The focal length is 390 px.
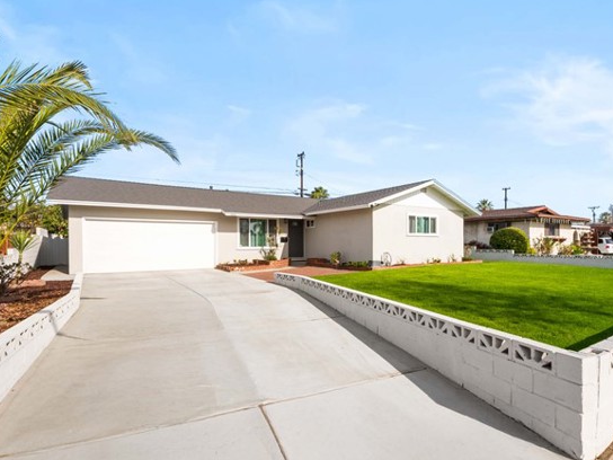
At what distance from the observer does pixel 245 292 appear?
35.1 ft

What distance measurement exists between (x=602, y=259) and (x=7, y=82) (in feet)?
73.8

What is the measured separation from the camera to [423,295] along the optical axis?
8.86 meters

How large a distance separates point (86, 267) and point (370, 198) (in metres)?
12.1

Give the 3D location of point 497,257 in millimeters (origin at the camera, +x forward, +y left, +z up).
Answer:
(22266, -11195, -1732)

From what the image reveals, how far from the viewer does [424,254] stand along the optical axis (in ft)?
60.4

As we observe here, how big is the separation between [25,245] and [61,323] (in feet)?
44.9

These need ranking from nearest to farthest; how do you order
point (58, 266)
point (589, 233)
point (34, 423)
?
point (34, 423), point (58, 266), point (589, 233)

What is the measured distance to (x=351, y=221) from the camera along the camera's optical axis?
58.3ft

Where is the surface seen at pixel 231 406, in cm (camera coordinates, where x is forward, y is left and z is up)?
(415, 79, -192)

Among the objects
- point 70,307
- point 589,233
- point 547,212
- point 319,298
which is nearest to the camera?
point 70,307

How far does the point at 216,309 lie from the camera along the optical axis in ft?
28.1

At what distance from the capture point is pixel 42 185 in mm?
7473

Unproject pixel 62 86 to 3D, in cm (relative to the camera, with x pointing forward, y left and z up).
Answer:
(534, 315, 183)

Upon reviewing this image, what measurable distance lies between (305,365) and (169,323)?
336 cm

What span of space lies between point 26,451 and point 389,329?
4863 millimetres

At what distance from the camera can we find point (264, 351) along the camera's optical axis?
5.92m

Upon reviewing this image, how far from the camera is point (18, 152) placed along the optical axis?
6.58 meters

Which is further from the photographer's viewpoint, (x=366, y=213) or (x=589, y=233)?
(x=589, y=233)

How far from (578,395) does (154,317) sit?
7.14 m

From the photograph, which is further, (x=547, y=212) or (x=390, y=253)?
(x=547, y=212)

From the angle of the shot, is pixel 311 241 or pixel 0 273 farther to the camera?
pixel 311 241

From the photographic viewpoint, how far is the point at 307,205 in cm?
2273
